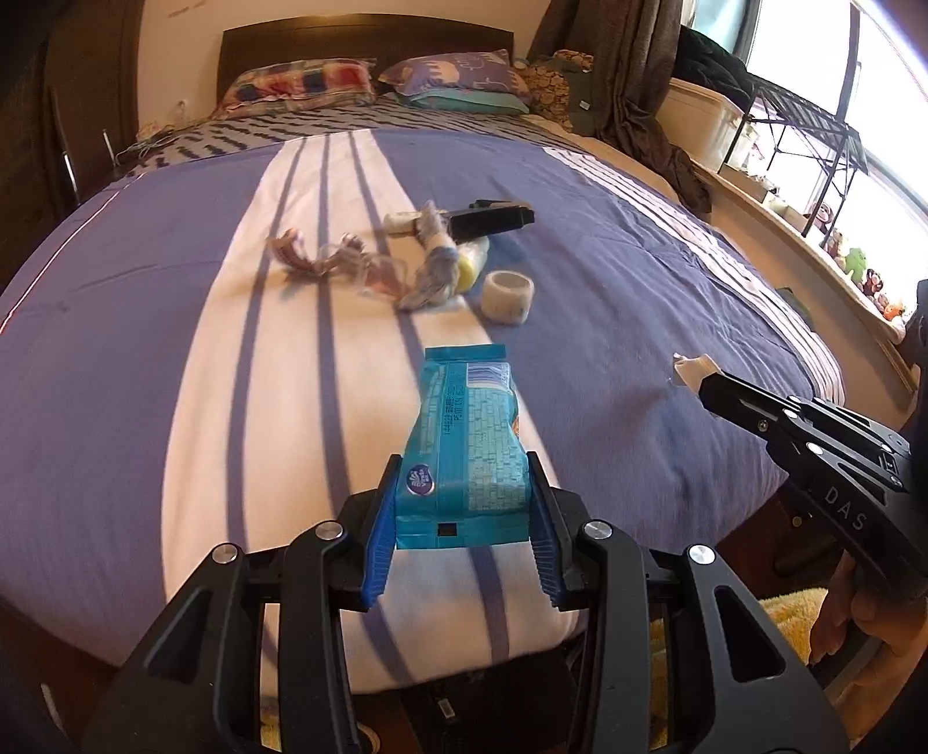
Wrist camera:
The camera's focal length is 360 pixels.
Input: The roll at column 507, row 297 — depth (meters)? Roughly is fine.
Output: 0.23 m
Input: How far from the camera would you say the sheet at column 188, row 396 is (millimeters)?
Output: 164 mm
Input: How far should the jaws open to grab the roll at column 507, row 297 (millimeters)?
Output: 33 mm
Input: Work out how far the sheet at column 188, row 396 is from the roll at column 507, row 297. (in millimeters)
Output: 210 mm
